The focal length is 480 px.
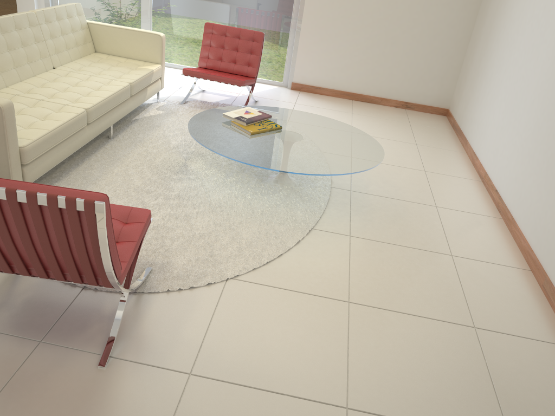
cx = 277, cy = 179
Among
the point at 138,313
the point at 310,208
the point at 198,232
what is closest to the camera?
the point at 138,313

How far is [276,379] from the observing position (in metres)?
2.15

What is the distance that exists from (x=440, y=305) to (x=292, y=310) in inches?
34.8

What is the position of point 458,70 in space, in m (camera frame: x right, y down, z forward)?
(2.26, -1.36, 5.99)

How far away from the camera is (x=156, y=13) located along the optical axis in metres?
6.29

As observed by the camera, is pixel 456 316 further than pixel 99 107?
No

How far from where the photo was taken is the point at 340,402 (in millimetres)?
2090

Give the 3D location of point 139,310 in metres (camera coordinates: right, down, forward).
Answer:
(-0.70, 0.66, 2.42)

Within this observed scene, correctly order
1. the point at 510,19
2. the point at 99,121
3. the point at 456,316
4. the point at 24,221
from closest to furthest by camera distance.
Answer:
the point at 24,221
the point at 456,316
the point at 99,121
the point at 510,19

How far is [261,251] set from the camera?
118 inches

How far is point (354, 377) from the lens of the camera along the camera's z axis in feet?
7.28

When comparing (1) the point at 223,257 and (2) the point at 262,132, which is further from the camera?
(2) the point at 262,132

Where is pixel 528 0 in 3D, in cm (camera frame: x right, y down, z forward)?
(220, -157, 420)

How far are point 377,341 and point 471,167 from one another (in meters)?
2.88

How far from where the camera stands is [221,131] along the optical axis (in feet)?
11.9

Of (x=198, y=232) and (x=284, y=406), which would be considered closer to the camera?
(x=284, y=406)

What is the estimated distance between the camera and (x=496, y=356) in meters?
2.46

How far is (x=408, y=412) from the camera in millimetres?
2091

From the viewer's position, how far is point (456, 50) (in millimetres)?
5890

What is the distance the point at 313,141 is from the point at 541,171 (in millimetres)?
1634

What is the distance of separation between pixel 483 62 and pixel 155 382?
15.2ft

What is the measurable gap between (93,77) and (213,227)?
6.78ft

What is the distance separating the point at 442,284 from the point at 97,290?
201 cm
